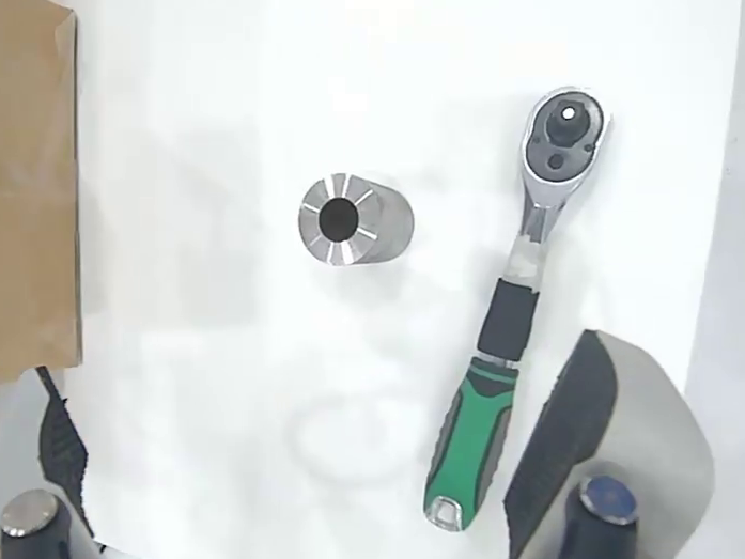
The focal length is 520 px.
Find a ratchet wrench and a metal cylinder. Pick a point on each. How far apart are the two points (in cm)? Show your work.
Ratchet wrench: at (565, 129), depth ~ 20.2 cm
Metal cylinder: at (352, 220), depth ~ 21.9 cm
Offset across the image ~ 9.1 cm
Depth offset = 21.9 - 20.2 = 1.7 cm
Distance = sqrt(offset across the image**2 + depth offset**2) = sqrt(9.1**2 + 1.7**2) = 9.3 cm
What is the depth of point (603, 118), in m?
0.197
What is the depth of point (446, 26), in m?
0.235
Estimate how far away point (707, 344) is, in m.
0.686
